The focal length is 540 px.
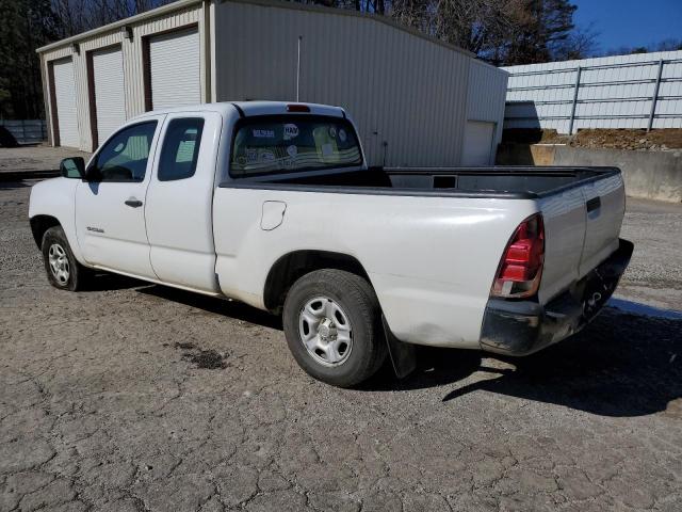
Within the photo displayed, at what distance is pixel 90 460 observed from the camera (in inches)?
110

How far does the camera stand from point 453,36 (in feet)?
89.7

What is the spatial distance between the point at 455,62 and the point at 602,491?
19.1 meters

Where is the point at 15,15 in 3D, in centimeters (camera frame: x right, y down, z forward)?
(-2492, -1840, 4119)

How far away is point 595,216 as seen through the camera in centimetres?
343

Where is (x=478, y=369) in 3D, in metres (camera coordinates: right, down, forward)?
(1.01, 0.83, 3.95)

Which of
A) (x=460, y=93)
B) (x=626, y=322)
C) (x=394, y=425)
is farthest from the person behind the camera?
(x=460, y=93)

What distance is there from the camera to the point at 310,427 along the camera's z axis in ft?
10.3

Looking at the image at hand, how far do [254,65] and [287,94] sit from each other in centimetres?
131

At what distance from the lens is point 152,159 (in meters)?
4.48

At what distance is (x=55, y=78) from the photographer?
2428 cm

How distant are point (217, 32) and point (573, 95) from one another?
13.2 metres

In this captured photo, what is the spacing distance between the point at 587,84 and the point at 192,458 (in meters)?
20.2

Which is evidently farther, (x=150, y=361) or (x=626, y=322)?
(x=626, y=322)

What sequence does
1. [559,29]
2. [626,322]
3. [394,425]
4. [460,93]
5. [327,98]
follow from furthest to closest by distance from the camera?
[559,29], [460,93], [327,98], [626,322], [394,425]

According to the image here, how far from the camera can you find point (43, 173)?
15.6 m

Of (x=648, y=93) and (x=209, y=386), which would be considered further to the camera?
(x=648, y=93)

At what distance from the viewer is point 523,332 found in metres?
2.77

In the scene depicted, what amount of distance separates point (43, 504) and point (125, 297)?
3214mm

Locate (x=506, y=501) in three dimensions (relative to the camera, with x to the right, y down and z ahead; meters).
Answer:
(0.78, 1.15, 2.52)

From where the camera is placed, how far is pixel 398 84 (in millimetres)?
17453

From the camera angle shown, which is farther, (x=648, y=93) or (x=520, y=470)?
(x=648, y=93)

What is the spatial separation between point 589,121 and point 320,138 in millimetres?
17649
